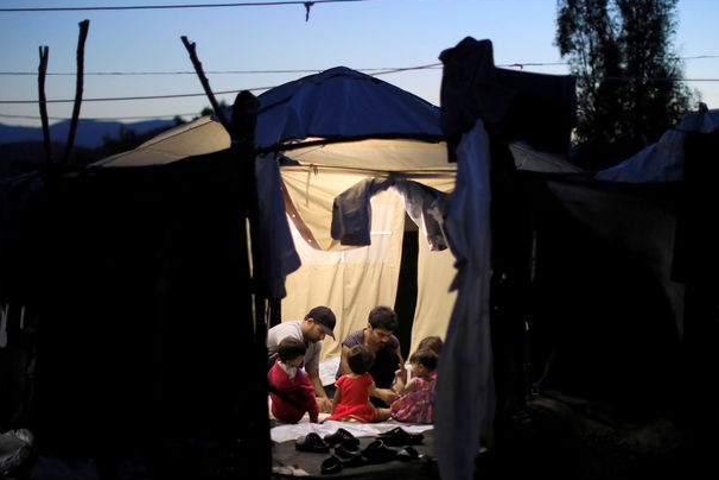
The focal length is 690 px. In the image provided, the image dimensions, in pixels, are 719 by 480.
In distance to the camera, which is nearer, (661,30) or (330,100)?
(330,100)

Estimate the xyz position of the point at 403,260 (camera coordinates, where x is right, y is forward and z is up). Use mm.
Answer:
(590, 9211, -276)

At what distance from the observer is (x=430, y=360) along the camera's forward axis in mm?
6609

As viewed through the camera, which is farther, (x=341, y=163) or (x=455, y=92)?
(x=341, y=163)

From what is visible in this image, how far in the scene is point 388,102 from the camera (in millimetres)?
6833

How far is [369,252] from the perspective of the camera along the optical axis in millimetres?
9068

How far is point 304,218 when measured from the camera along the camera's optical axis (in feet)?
24.6

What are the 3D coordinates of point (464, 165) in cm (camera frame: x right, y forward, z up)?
(62, 411, 44)

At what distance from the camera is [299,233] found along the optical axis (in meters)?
7.81

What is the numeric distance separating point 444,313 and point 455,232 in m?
5.12

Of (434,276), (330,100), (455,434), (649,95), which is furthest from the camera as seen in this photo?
(649,95)

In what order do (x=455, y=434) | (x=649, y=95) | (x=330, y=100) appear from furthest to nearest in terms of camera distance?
(x=649, y=95) > (x=330, y=100) > (x=455, y=434)

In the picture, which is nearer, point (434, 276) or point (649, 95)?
point (434, 276)

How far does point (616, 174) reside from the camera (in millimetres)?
5138

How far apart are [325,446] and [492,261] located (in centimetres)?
211

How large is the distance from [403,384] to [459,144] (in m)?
3.81

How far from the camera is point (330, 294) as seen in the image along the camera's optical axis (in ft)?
29.8

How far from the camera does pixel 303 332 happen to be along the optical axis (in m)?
7.43

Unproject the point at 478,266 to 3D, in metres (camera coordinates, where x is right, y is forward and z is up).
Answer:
(0.68, 3.98, -0.15)

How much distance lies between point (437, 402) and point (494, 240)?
120 cm

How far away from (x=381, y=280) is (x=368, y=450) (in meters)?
3.96

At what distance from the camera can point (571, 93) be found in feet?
15.7

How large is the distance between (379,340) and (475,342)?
343 centimetres
